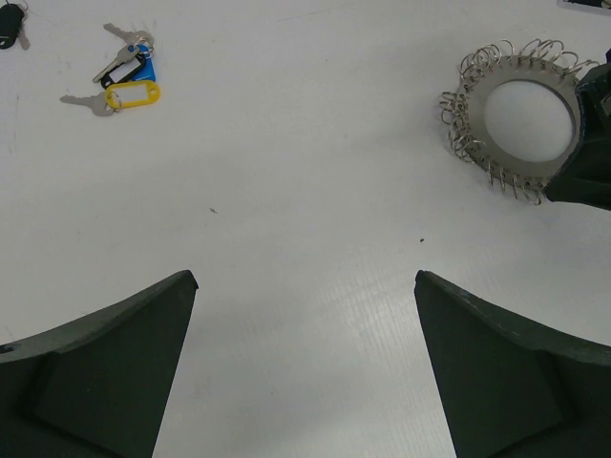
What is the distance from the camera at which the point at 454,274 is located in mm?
307

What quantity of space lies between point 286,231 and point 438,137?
0.532 ft

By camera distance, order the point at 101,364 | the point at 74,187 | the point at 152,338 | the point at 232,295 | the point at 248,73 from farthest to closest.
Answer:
the point at 248,73 → the point at 74,187 → the point at 232,295 → the point at 152,338 → the point at 101,364

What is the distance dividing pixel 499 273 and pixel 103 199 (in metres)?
0.34

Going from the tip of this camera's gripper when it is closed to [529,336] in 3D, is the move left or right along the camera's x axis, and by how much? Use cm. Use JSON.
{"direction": "right", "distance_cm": 5.0}

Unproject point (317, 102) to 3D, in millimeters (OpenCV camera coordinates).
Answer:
(9, -122, 346)

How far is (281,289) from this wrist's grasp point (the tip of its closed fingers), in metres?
0.16

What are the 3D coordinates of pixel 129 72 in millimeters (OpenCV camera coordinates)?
(-165, -151, 344)

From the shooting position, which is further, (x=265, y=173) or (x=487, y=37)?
(x=487, y=37)

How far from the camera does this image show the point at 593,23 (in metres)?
0.37

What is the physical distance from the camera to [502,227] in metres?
0.32

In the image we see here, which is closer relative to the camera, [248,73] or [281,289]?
[281,289]

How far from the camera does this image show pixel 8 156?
0.33 meters

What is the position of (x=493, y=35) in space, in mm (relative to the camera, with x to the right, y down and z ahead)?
(184, -198, 368)

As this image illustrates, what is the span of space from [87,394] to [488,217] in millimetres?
319

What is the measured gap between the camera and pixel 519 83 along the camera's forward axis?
354mm

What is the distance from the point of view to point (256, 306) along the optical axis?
0.981 ft

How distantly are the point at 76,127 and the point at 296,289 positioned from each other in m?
0.25

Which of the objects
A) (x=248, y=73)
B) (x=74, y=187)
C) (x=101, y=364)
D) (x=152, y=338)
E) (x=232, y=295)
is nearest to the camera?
(x=101, y=364)

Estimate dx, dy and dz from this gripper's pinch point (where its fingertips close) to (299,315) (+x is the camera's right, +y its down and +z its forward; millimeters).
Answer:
(-5, 47, 148)

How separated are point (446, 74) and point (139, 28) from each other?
11.86 inches

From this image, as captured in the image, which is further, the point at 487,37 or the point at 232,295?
the point at 487,37

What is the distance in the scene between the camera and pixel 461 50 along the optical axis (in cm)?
36.3

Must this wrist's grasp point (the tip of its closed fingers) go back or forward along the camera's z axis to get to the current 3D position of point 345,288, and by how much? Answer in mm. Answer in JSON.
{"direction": "forward", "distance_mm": 154}

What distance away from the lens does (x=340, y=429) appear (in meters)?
0.28

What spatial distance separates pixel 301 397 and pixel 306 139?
0.21 metres

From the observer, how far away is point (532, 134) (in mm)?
341
